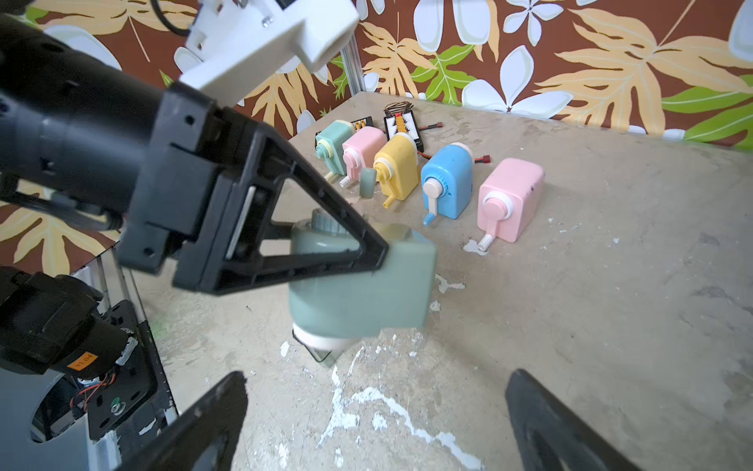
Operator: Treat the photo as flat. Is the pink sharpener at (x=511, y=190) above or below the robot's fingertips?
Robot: Above.
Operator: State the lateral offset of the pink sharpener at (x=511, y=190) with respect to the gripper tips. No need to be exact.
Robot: Right 154 millimetres.
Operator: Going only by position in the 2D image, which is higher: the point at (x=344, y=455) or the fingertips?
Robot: The fingertips.
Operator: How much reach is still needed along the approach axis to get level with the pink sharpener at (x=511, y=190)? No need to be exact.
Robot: About 231 millimetres.
